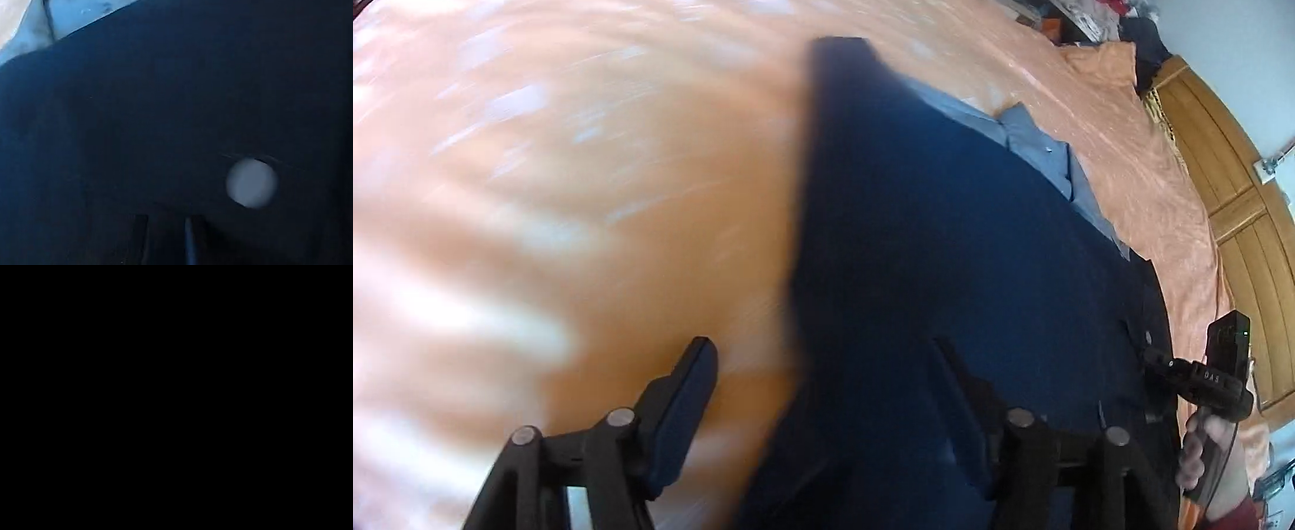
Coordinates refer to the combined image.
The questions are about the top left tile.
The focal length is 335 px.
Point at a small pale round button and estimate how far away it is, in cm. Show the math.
Pixel: (250, 182)
Edges: (241, 206), (261, 161)
Apparent span = √((261 − 241)² + (206 − 161)²) = 49 px
Physical span ≈ 1.8 cm
Depth = focal length × physical span ÷ apparent span = 335 × 1.8 ÷ 49 = 12.3 cm
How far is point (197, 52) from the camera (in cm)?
15.4
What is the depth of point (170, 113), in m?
0.154
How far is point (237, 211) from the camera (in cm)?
12.1
